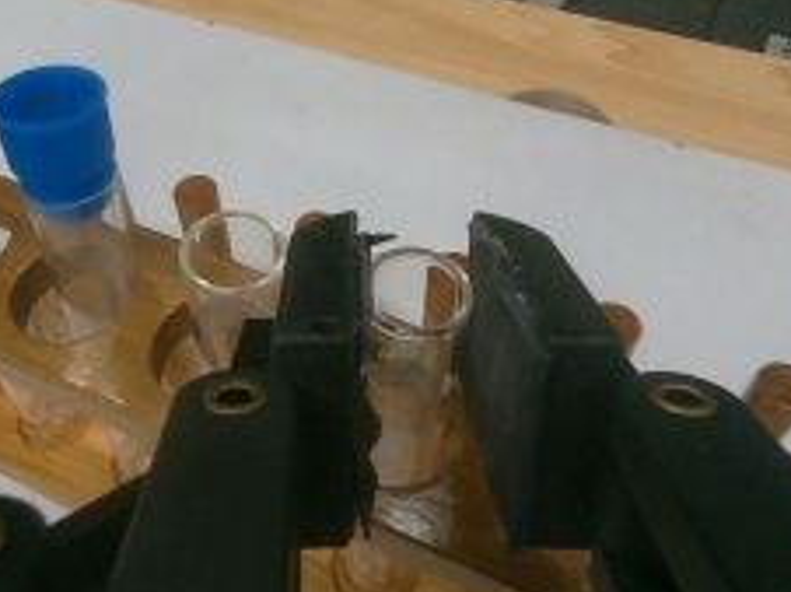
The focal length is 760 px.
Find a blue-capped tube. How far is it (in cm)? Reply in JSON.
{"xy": [47, 103], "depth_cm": 11.0}
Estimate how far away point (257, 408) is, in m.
0.069
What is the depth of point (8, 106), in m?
0.107
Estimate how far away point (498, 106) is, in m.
0.293
